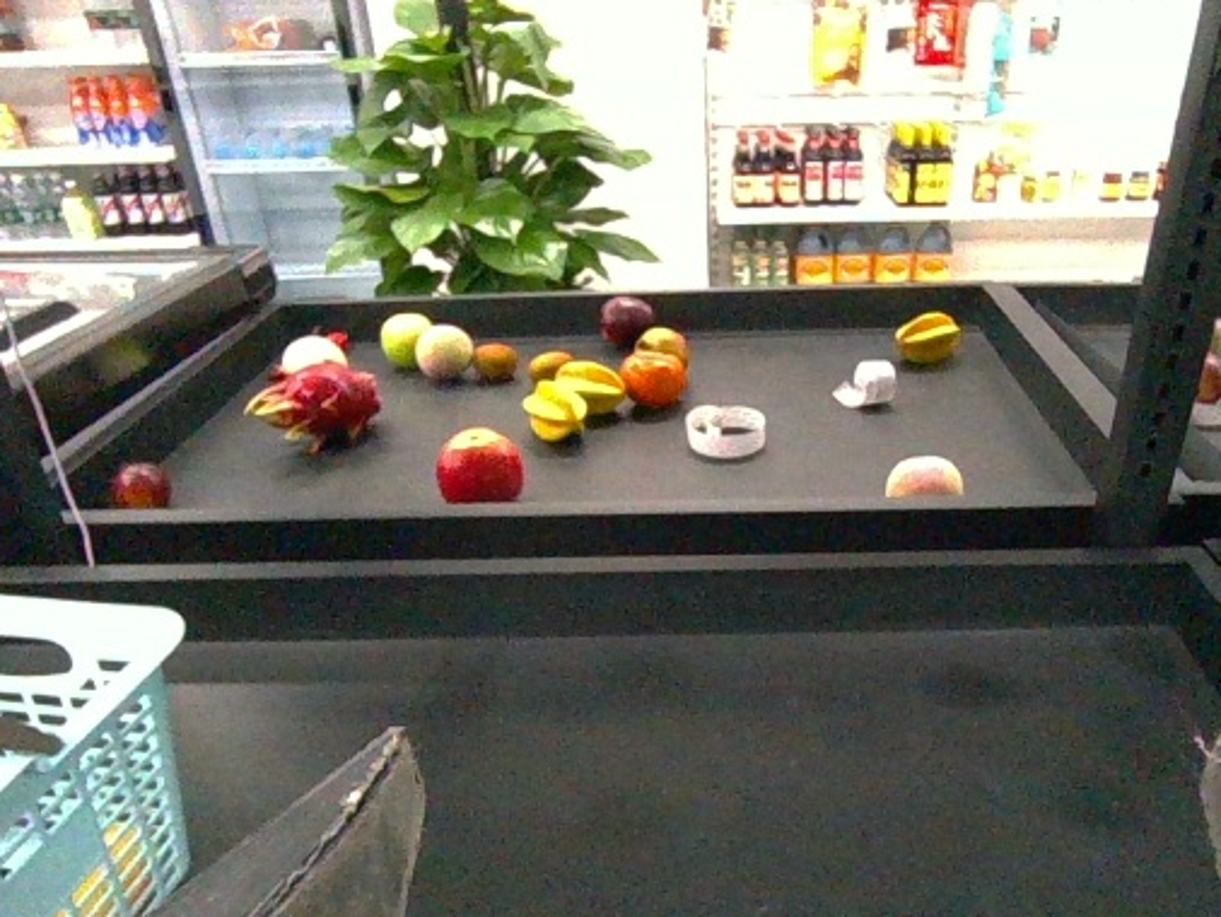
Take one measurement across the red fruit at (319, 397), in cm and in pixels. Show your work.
Actual size ≈ 11.2 cm
Edges: (293, 439), (340, 365)
Size in the image = √((340 - 293)² + (439 - 365)²) = 88 px
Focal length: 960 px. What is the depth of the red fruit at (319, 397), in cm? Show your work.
Depth = focal length × actual size / size in the image = 960 × 11.2 / 88 = 122.2 cm
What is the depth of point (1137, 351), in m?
0.826
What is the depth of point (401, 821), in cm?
9.5
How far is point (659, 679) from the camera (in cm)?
81.7
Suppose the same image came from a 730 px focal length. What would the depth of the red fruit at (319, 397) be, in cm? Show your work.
Depth = focal length × actual size / size in the image = 730 × 11.2 / 88 = 92.9 cm
